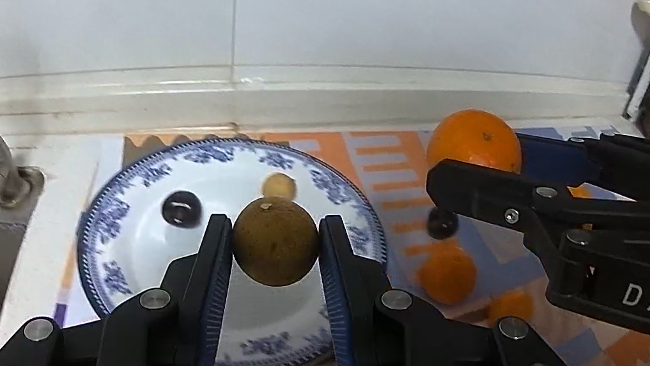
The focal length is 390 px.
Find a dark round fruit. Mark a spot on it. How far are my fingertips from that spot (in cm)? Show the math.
Where the fingertips would meet: pixel (274, 228), depth ≈ 13.1 cm
Dark round fruit: pixel (181, 210), depth ≈ 27.0 cm
Forward = object depth − fingertip depth = 27.0 − 13.1 = 13.9 cm
Right of the fingertips ≈ -6.6 cm
Down from the fingertips ≈ 2.5 cm
Distance = √(forward² + right² + down²) = √(13.9² + (-6.6)² + 2.5²) = 15.6 cm
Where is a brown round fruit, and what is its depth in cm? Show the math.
Location: (273, 233)
Edges: (275, 197), (275, 286)
Apparent size = 286 − 197 = 89 px
Real size ≈ 2.8 cm
Depth = focal length × real size ÷ apparent size = 390 × 2.8 ÷ 89 = 12.3 cm
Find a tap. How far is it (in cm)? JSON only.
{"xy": [4, 187], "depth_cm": 27.7}
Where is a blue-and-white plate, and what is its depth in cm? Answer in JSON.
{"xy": [273, 328], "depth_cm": 21.5}
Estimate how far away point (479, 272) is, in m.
0.26
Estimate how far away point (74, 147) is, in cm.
35.2
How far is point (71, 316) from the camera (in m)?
0.21
